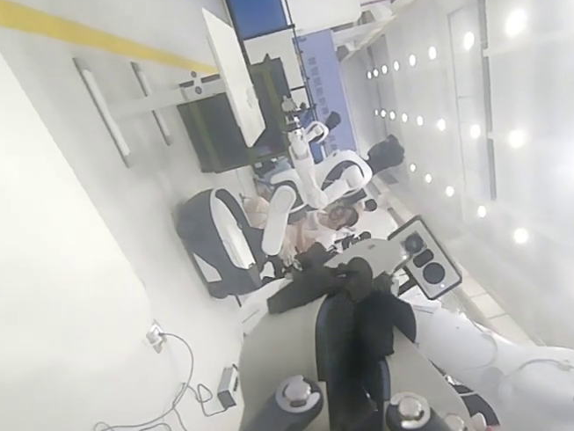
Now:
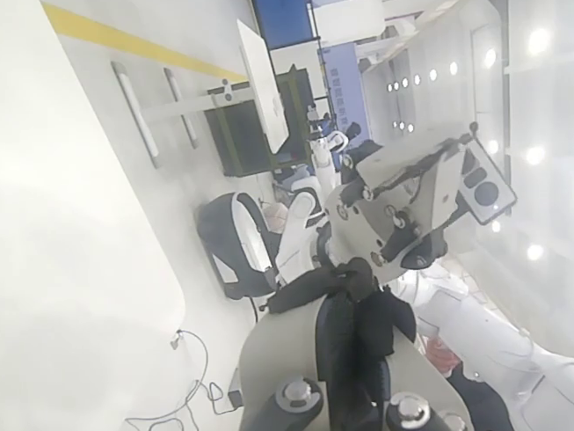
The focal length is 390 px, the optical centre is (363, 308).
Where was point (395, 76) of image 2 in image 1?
[374, 62]
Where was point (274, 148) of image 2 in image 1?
[250, 141]
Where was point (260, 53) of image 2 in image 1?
[230, 43]
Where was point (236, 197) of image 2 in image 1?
[214, 193]
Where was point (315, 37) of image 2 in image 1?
[289, 25]
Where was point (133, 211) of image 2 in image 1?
[88, 215]
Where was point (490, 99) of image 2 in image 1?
[470, 83]
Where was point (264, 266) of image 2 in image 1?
[247, 262]
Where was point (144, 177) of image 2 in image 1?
[116, 177]
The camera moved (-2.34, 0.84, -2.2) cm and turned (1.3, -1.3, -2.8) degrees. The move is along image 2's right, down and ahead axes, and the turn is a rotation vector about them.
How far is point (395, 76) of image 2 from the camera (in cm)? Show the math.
Match in image 1: (374, 62)
Lens distortion: small
Without the rotation = (374, 62) rotated by (-1.3, 1.3, 2.8) degrees = (394, 75)
Parallax in x = 394 - 395 = -1 px, too small to triangulate
Depth by eye: about 656.3 cm
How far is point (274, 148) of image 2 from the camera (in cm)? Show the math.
Match in image 1: (250, 141)
Lens distortion: small
Without the rotation = (250, 141) rotated by (-1.3, 1.3, 2.8) degrees = (268, 147)
Parallax in x = 268 - 274 = -6 px, too small to triangulate
Depth by eye: about 204.0 cm
